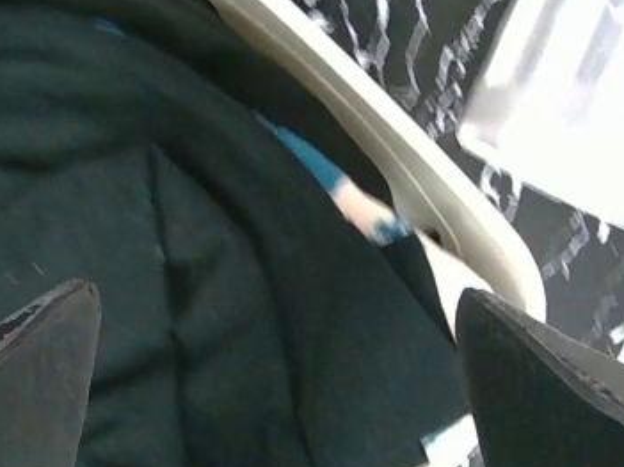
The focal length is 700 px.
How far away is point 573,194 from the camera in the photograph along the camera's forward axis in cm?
42.4

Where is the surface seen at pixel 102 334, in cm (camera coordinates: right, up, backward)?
(-8.1, -3.9, -26.7)

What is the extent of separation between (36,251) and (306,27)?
15.7 cm

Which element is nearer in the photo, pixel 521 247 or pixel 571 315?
pixel 521 247

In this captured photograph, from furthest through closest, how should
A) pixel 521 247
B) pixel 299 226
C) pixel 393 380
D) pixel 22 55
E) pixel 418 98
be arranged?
pixel 418 98 > pixel 521 247 > pixel 393 380 > pixel 299 226 > pixel 22 55

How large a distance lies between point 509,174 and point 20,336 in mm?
365

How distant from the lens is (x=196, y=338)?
282 mm

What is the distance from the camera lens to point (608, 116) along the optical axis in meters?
0.279

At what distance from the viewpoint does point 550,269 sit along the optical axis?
0.447 metres

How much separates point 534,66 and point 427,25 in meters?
0.076

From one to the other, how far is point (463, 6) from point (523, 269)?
0.527 feet

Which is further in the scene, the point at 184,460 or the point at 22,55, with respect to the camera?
the point at 184,460

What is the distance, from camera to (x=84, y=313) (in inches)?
5.34

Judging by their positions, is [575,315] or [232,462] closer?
[232,462]

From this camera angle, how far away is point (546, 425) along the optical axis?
4.00 inches

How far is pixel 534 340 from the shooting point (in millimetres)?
109

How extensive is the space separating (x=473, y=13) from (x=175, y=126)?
226 millimetres

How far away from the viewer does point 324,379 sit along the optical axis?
0.309 metres

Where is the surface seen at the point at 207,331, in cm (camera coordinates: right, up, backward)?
(-4.3, -3.9, -28.2)

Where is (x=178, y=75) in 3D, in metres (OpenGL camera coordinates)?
(-0.051, 0.060, -0.262)

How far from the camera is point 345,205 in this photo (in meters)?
0.321

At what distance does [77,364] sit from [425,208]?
284 mm

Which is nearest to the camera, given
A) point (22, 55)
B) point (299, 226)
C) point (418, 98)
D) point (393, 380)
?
point (22, 55)
